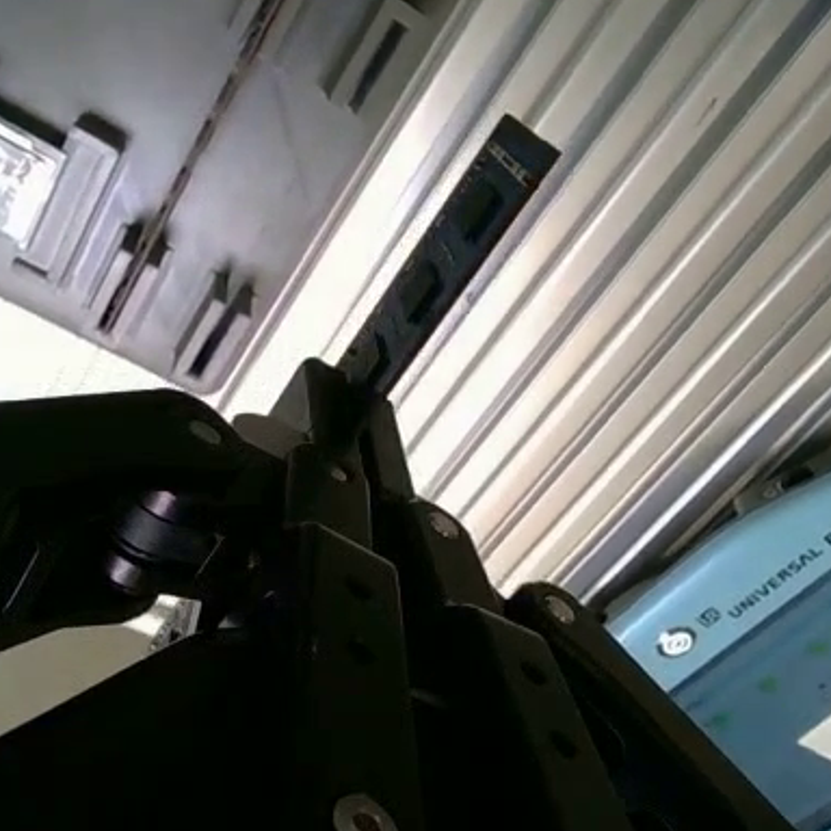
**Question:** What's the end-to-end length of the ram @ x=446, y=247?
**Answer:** 4.9 cm

